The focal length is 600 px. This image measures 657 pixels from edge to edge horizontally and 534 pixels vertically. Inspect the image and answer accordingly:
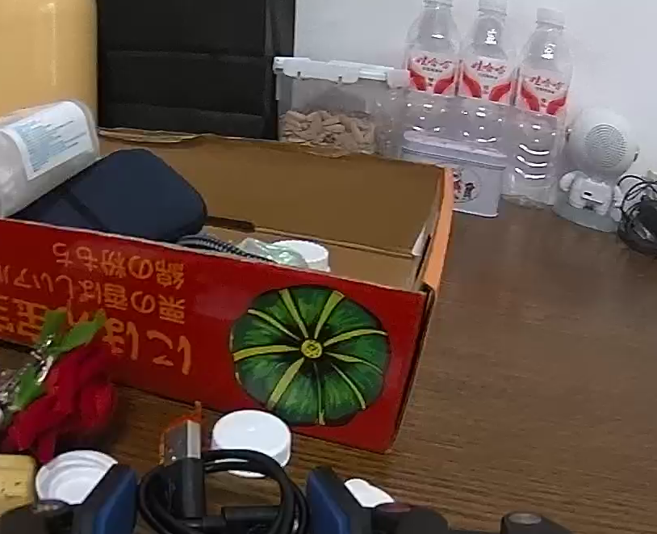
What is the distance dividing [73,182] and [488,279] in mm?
287

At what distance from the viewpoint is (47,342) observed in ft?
0.636

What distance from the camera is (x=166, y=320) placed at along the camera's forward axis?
22.3 cm

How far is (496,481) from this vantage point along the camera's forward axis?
0.724 ft

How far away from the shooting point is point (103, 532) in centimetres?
8.9

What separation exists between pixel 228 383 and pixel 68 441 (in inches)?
2.59

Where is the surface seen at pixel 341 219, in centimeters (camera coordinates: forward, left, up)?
(43.2, -1.0, 3.4)

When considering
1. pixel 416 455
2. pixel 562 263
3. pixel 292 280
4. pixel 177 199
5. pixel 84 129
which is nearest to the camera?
pixel 292 280

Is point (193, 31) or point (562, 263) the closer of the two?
point (562, 263)

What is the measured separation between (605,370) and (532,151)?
0.372 meters

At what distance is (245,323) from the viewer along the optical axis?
0.707ft

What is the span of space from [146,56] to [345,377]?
0.523 meters

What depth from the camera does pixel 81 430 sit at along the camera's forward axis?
7.31 inches

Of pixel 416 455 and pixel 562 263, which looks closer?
pixel 416 455

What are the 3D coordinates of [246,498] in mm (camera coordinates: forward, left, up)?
(186, 26, -76)

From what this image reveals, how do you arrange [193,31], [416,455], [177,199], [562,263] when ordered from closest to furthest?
[416,455], [177,199], [562,263], [193,31]

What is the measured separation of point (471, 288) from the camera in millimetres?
406

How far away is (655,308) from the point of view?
16.96 inches

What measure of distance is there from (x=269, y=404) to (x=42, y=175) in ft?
0.532

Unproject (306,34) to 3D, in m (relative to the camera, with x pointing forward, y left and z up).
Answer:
(0.687, 0.018, 0.280)

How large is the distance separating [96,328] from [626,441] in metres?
0.241

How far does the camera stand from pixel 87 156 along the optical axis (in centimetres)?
30.8
